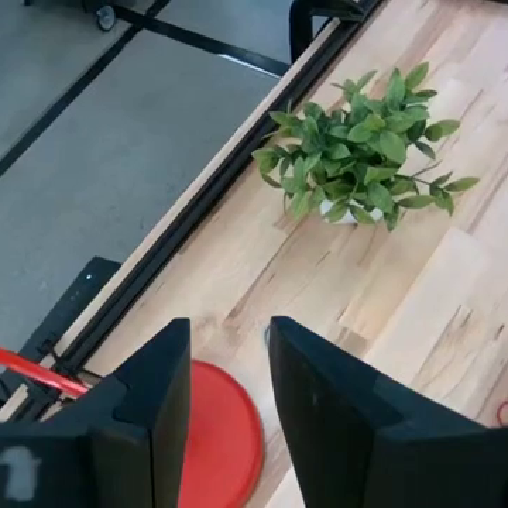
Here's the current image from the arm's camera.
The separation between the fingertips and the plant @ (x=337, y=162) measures 31.7 cm.
